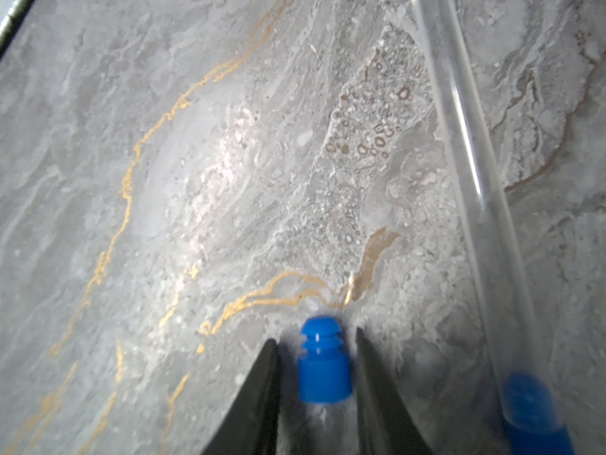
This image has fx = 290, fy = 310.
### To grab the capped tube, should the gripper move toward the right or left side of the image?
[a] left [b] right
b

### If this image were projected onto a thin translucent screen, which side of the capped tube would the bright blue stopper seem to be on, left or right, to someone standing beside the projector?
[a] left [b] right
a

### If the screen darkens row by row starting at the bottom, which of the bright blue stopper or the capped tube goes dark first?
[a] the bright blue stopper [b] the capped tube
a

